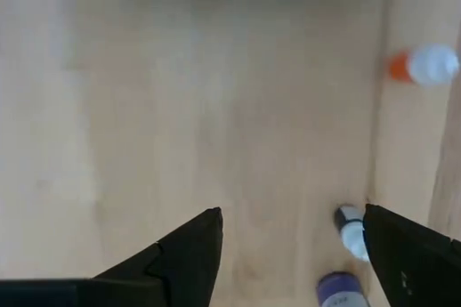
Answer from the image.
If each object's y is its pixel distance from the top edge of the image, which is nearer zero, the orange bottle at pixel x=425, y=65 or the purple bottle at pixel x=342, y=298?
the orange bottle

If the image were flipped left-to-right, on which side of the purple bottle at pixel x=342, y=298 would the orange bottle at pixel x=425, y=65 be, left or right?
left

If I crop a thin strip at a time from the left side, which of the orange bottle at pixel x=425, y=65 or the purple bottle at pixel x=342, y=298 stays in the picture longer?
the orange bottle

